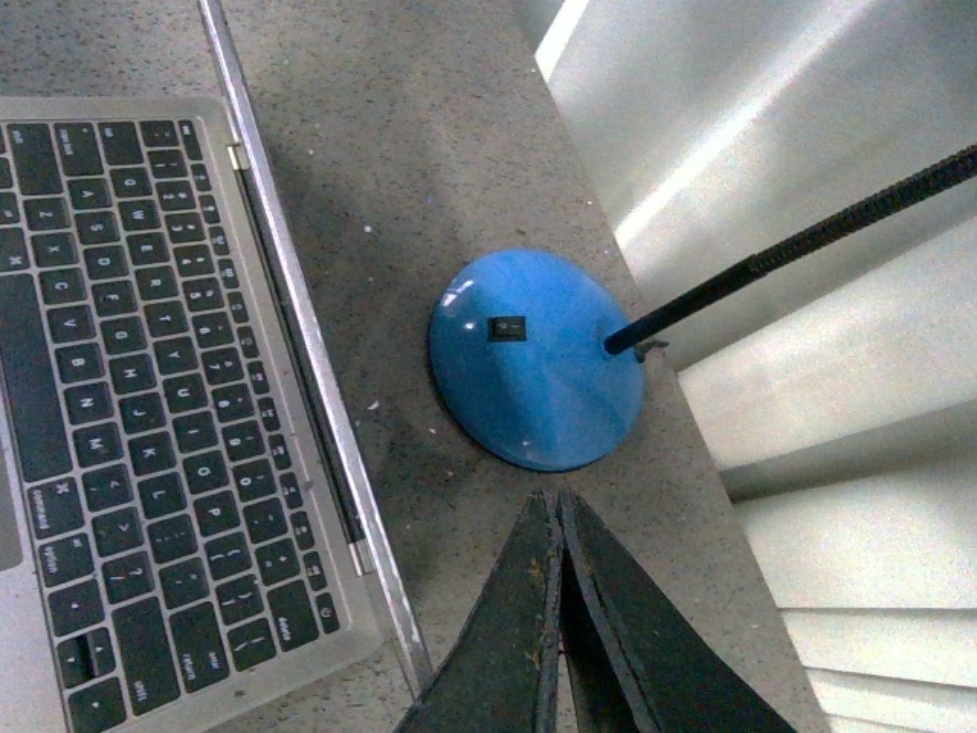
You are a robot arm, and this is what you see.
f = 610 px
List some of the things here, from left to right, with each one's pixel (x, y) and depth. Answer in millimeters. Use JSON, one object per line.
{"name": "silver laptop", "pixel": [193, 538], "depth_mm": 257}
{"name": "blue round object", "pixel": [519, 359], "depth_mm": 335}

